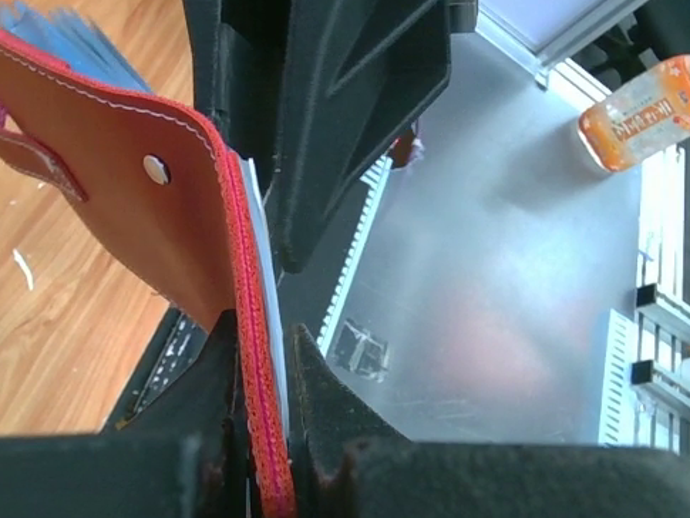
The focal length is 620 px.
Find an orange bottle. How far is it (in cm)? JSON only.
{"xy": [673, 100], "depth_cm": 72.0}
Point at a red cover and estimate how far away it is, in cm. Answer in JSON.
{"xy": [174, 228], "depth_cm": 13.9}
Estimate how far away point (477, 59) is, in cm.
80.1
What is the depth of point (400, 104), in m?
0.159
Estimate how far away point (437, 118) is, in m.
0.725
